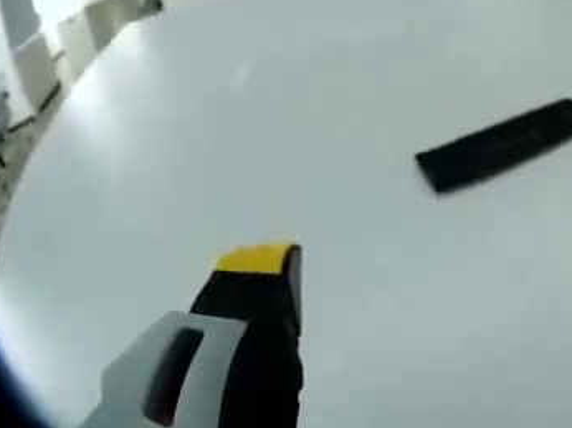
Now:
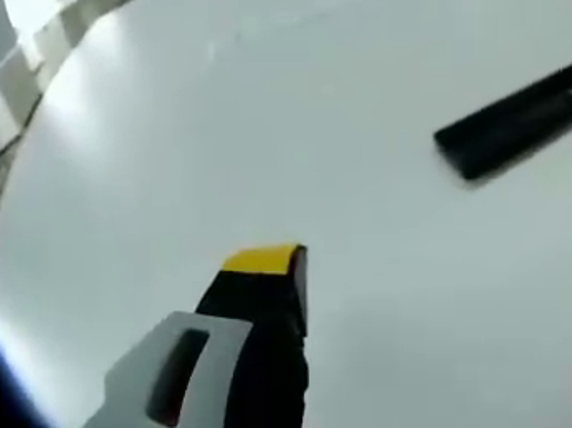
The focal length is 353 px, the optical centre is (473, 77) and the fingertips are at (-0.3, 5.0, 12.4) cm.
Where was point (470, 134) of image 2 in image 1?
[444, 158]
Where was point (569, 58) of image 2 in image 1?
[544, 101]
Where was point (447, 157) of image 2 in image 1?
[425, 177]
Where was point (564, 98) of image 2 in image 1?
[526, 137]
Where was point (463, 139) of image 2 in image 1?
[437, 162]
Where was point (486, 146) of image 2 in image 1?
[458, 169]
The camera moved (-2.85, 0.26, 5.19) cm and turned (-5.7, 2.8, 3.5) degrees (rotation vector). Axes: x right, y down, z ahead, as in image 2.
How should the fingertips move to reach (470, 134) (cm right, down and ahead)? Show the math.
Match in image 1: (444, 158)
Lens distortion: small
Without the rotation = (444, 158) rotated by (5.7, -2.8, -3.5) degrees = (431, 124)
Shift in x = 431 - 470 = -39 px
Pixels from centre = 431 - 473 = -42 px
Depth = (focal length × move right - pixels from centre × move ahead) / shift = (353 × (-2.85) - (-42) × 5.19) / (-39) = (-1006.05 - (-217.98)) / (-39) = -788.07 / (-39) = 20.2 cm
Right of the camera = (x - centre x) × depth / focal length = (470 - 473) × 20.2 / 353 = -0.2 cm
Down from the camera = (y - centre y) × depth / focal length = (134 - 77) × 20.2 / 353 = 3.3 cm
From the fingertips = (right, down, depth) - fingertips = (-0.2, 3.3, 20.2) - (-0.3, 5.0, 12.4) = (0.1, -1.7, 7.8) cm
Is that point where the fingertips would close? no
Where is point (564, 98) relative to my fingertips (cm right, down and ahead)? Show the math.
Match in image 1: (526, 137)
Lens distortion: small
Without the rotation = (526, 137) rotated by (5.7, -2.8, -3.5) degrees = (510, 98)
Shift in x = 510 - 564 = -54 px
Pixels from centre = 510 - 473 = 37 px
Depth = (focal length × move right - pixels from centre × move ahead) / shift = (353 × (-2.85) - 37 × 5.19) / (-54) = (-1006.05 - 192.03) / (-54) = -1198.08 / (-54) = 22.2 cm
Right of the camera = (x - centre x) × depth / focal length = (564 - 473) × 22.2 / 353 = 5.7 cm
Down from the camera = (y - centre y) × depth / focal length = (98 - 77) × 22.2 / 353 = 1.3 cm
From the fingertips = (right, down, depth) - fingertips = (5.7, 1.3, 22.2) - (-0.3, 5.0, 12.4) = (6.0, -3.7, 9.8) cm
Is that point where the fingertips would close? no
